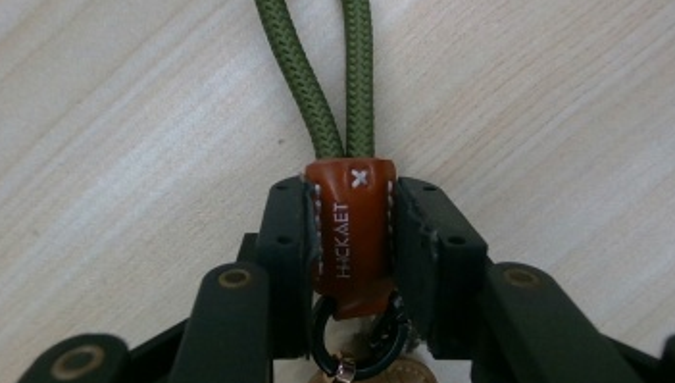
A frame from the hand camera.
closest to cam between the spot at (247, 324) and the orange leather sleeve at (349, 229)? the spot at (247, 324)
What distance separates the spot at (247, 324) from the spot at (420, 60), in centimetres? 8.7 cm
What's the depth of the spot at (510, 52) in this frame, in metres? 0.116 m
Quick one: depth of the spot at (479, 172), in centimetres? 11.9 cm
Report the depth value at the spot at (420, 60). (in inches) 4.6 in
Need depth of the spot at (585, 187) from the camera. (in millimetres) 120 mm
